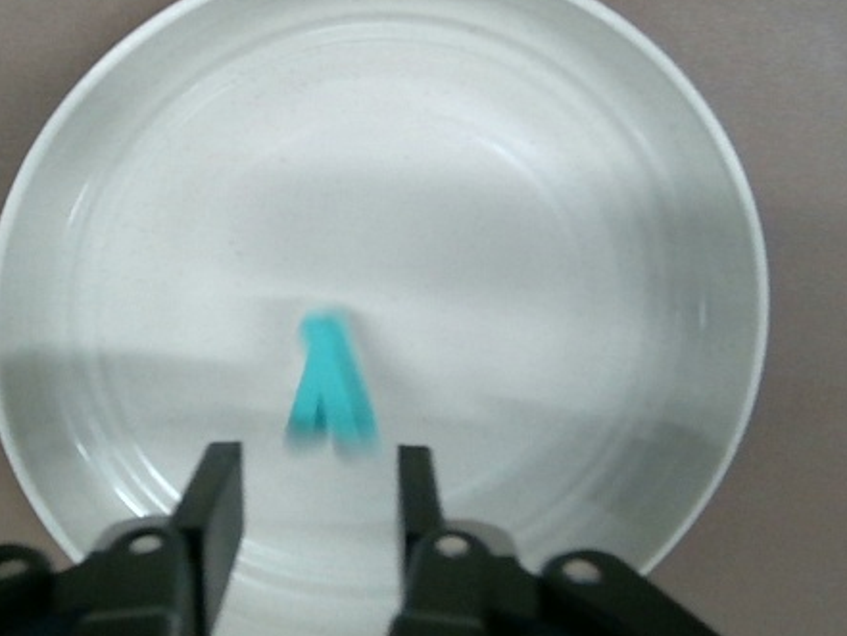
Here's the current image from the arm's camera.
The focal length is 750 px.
How big is the sideways gap from the hand to the beige plate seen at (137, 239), and which way? Use a full sentence.

The sideways correction needed to align the end effector with the beige plate is 2.0 inches to the left.

Forward gap along the gripper's pointing direction between gripper tips and the beige plate? Use a full sentence.

The beige plate lies ahead of the gripper tips, along the gripper axis, by 1.4 inches.

